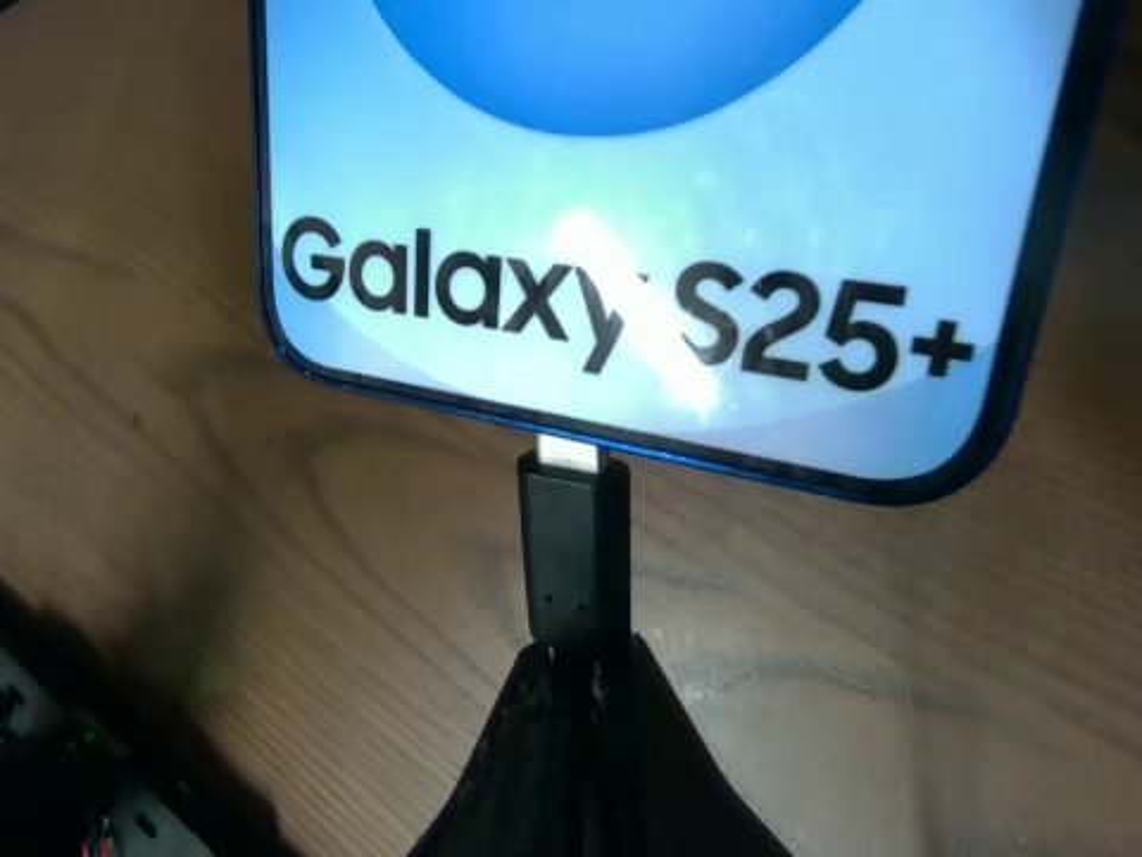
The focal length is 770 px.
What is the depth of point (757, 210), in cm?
6.6
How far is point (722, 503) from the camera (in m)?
0.28
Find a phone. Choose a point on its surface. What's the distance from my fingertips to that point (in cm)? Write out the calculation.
Where the fingertips would meet: pixel (562, 709), depth: about 9.5 cm
Phone: pixel (662, 224), depth: about 7.0 cm
Ahead = object depth - fingertip depth = 7.0 - 9.5 = -2.5 cm
Right of the fingertips: about 0.9 cm
Down from the fingertips: about -5.3 cm
Distance = sqrt(ahead^2 + right^2 + down^2) = sqrt((-2.5)^2 + 0.9^2 + (-5.3)^2) = 5.9 cm
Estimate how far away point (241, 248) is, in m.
0.39
